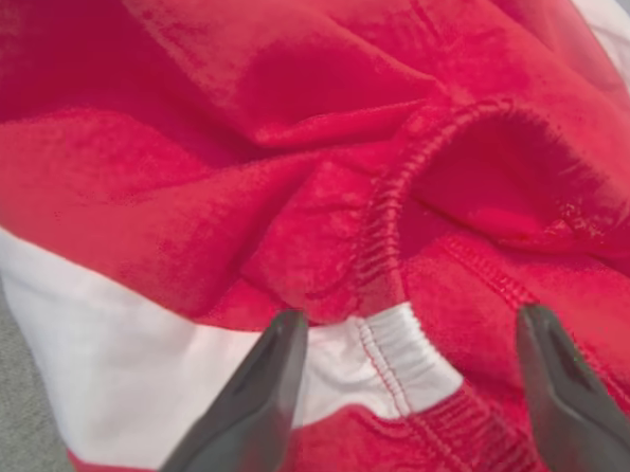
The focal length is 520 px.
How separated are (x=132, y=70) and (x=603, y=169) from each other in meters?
0.12

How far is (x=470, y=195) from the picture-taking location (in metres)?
0.14

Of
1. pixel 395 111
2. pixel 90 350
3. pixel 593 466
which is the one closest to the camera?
pixel 593 466

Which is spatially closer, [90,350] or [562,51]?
[90,350]

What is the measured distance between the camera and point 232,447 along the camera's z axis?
0.07 m

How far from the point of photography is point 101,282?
0.394 feet

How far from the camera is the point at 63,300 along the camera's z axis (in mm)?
119

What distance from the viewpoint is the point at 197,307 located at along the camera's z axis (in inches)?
4.98

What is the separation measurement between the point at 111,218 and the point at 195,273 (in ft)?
0.07

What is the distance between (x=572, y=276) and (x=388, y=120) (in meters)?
0.07

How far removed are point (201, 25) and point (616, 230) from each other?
11.2cm

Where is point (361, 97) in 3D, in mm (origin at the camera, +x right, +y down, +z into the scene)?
(13, -38, 142)

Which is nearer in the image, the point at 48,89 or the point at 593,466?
the point at 593,466

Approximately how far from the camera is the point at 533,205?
0.435 ft

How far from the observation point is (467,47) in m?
0.15

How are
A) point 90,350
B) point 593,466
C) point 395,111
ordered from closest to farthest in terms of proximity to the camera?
point 593,466 → point 90,350 → point 395,111

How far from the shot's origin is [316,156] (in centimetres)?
13.8

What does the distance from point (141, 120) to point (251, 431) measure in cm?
9.2

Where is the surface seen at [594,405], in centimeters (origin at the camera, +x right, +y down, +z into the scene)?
(4.1, 2.5, 7.2)

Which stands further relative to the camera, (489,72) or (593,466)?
(489,72)

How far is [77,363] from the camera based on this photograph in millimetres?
115

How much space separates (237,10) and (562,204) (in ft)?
0.30

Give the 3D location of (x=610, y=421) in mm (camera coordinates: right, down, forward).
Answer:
(42, 27, 69)
